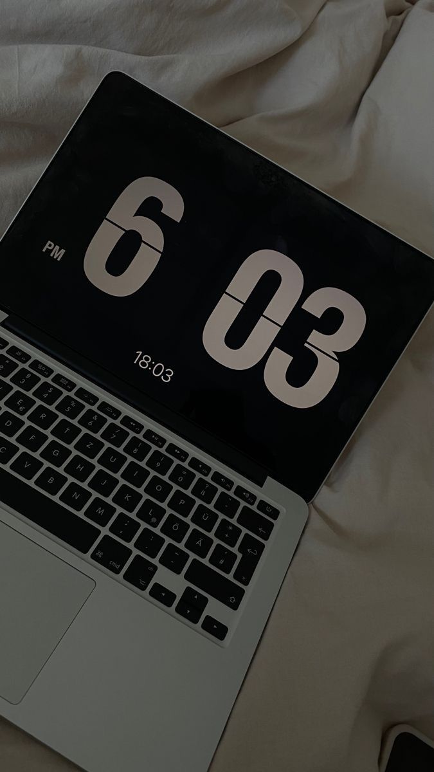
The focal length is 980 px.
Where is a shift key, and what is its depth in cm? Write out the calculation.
Position in the image: (214, 584)
Edge pixels: (188, 567), (241, 601)
Span in the image = sqrt((241 - 188)^2 + (601 - 567)^2) = 63 px
Physical span ≈ 4.1 cm
Depth = focal length * physical span / span in the image = 980 * 4.1 / 63 = 63.8 cm
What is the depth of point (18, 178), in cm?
75.8
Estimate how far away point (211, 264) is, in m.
0.724
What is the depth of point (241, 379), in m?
0.720
